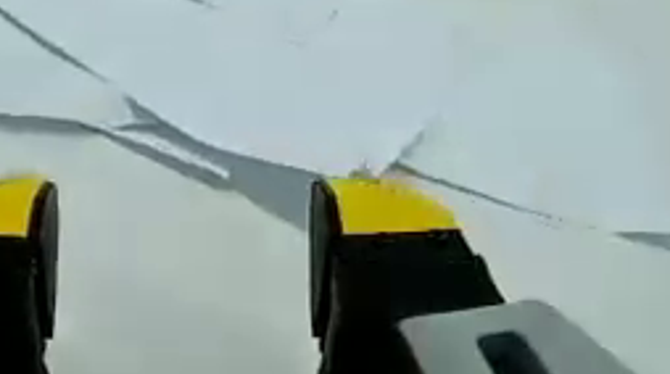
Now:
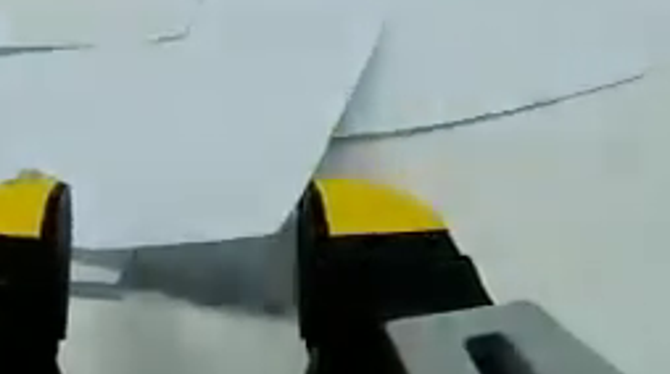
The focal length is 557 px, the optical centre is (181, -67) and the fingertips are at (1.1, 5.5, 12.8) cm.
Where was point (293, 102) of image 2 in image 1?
[357, 128]
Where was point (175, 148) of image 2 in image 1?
[272, 113]
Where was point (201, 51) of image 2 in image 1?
[305, 60]
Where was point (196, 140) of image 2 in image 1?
[289, 116]
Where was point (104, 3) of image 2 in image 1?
out of view
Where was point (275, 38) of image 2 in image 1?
[364, 82]
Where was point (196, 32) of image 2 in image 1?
[308, 46]
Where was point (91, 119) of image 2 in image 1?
[208, 63]
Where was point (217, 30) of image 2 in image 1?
[322, 52]
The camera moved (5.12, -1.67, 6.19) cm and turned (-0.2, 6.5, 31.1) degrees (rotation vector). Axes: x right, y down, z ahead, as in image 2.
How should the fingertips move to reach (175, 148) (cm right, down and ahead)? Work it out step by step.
In image 1: (272, 113)
Lens distortion: too large to triangulate
Estimated depth ~ 15.9 cm
Right of the camera ~ -0.2 cm
Down from the camera ~ 6.5 cm
Offset = (right, down, depth) - fingertips = (-0.2, 6.5, 15.9) - (1.1, 5.5, 12.8) = (-1.3, 1.0, 3.1) cm
Between the fingers? no
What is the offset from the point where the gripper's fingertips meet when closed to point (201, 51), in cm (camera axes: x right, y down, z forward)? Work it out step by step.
In image 1: (305, 60)
Lens distortion: too large to triangulate
Estimated depth ~ 20.6 cm
Right of the camera = (x - centre x) * depth / focal length = (201 - 181) * 20.6 / 557 = 0.7 cm
Down from the camera = (y - centre y) * depth / focal length = (51 - (-67)) * 20.6 / 557 = 4.4 cm
Offset = (right, down, depth) - fingertips = (0.7, 4.4, 20.6) - (1.1, 5.5, 12.8) = (-0.4, -1.1, 7.8) cm
Between the fingers? no
